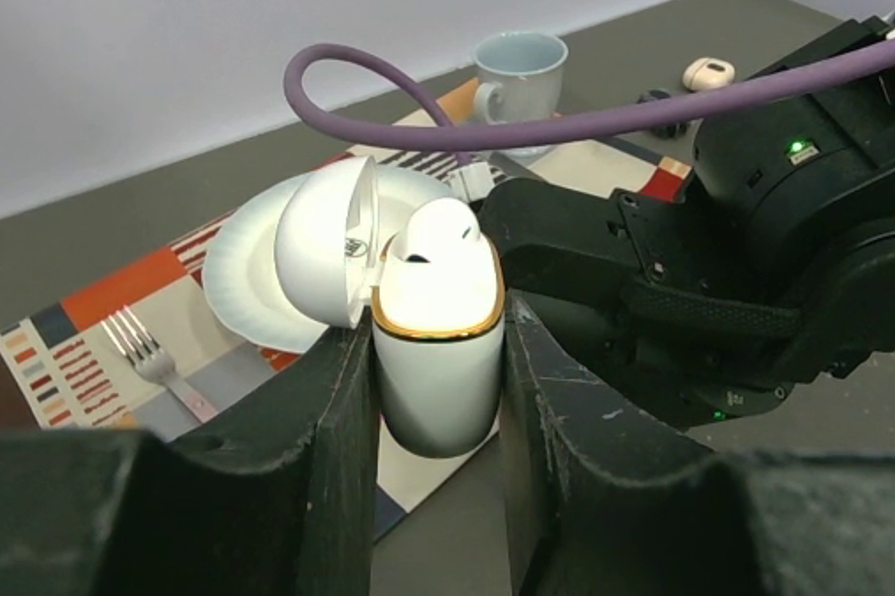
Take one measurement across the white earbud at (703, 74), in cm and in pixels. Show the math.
Real span ≈ 4.9 cm
Opposite edges: (684, 74), (733, 74)
Span in the image = 733 - 684 = 49 px
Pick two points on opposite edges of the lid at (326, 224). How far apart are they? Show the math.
Real span ≈ 2.7 cm
Opposite edges: (326, 166), (326, 323)
Span in the image = 323 - 166 = 157 px
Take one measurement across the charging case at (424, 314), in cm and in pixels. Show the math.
Real span ≈ 5.1 cm
Opposite edges: (315, 171), (497, 409)
Span in the image = √((497 - 315)² + (409 - 171)²) = 300 px
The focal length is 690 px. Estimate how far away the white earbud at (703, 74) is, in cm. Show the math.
Distance = focal length · real span / span in the image = 690 · 4.9 / 49 = 69.0 cm
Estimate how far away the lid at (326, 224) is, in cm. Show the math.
Distance = focal length · real span / span in the image = 690 · 2.7 / 157 = 11.9 cm
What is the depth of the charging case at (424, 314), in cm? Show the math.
Distance = focal length · real span / span in the image = 690 · 5.1 / 300 = 11.7 cm
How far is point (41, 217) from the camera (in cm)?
65.3
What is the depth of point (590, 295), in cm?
21.5
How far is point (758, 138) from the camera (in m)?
0.206
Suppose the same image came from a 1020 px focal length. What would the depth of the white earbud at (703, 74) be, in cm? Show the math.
Distance = focal length · real span / span in the image = 1020 · 4.9 / 49 = 102.0 cm
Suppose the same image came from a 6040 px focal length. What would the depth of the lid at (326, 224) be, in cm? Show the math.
Distance = focal length · real span / span in the image = 6040 · 2.7 / 157 = 103.9 cm
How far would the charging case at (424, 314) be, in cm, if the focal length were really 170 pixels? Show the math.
Distance = focal length · real span / span in the image = 170 · 5.1 / 300 = 2.9 cm
